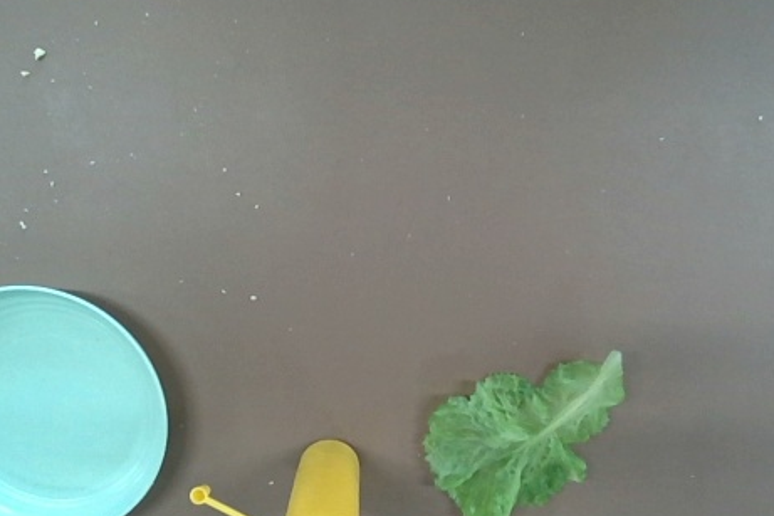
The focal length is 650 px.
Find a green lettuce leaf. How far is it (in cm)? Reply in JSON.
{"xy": [496, 442], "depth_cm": 49.5}
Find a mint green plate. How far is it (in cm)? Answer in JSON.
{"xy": [34, 404], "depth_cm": 50.3}
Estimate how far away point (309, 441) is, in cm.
51.2
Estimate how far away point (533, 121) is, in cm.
46.8
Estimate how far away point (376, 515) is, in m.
0.52
